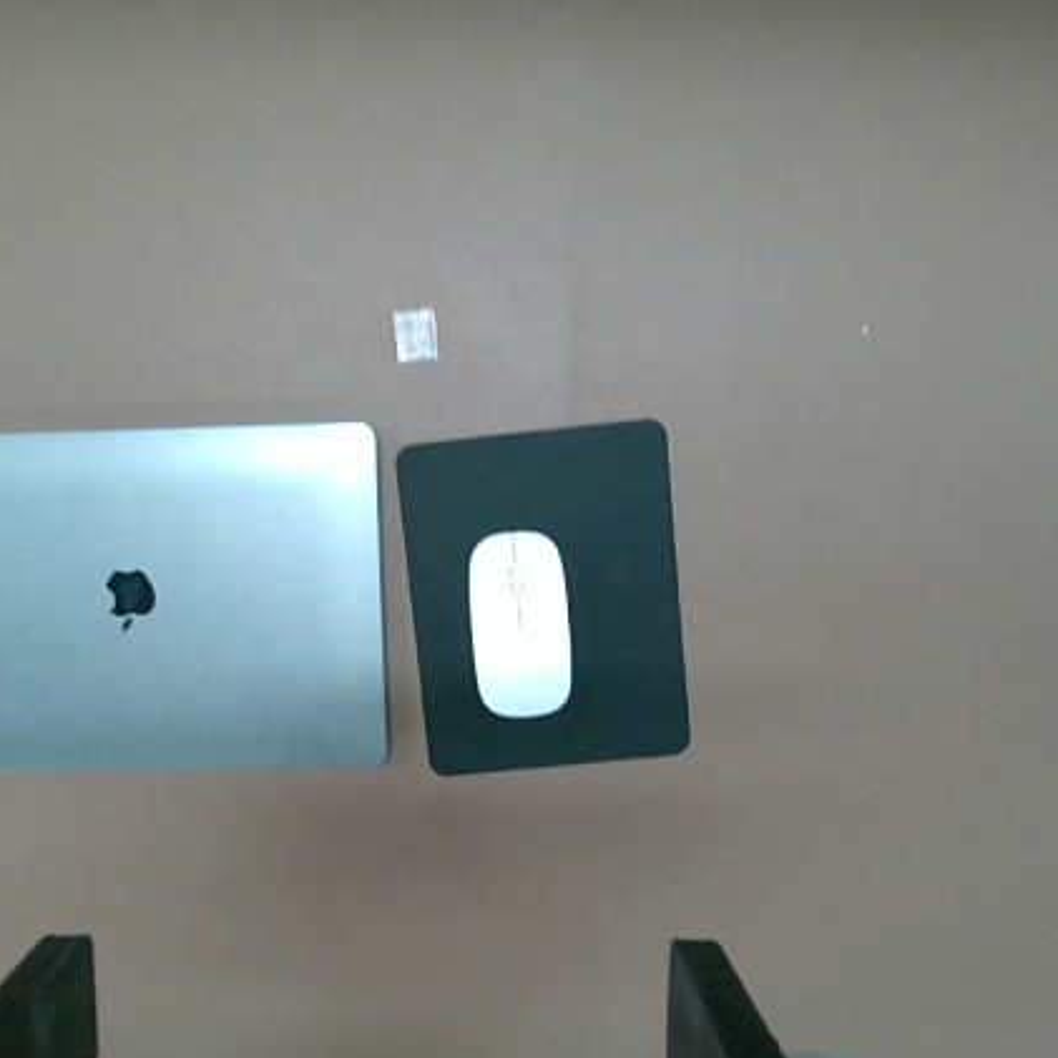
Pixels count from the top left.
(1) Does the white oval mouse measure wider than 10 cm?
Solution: no
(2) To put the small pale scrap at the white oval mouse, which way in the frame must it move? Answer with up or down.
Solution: down
